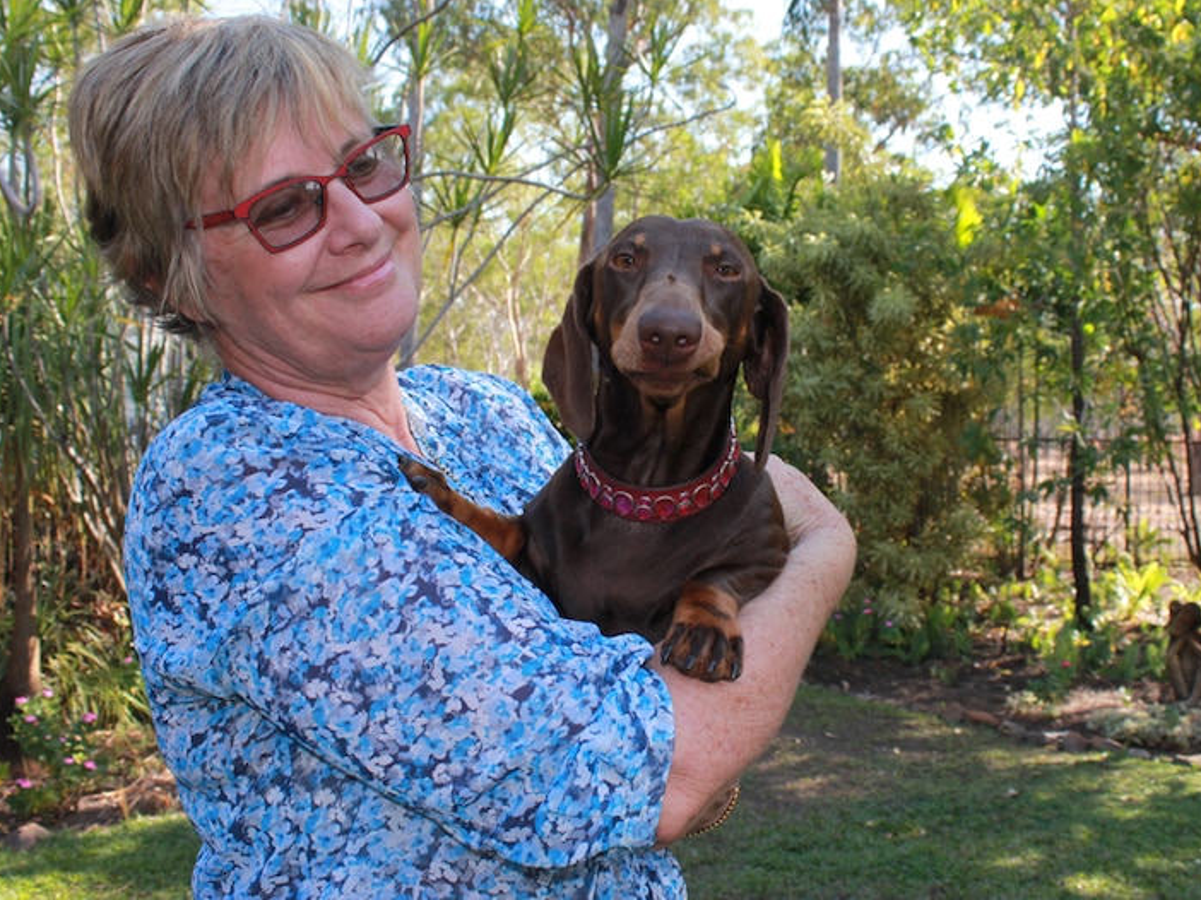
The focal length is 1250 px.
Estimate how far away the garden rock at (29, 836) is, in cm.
443.0
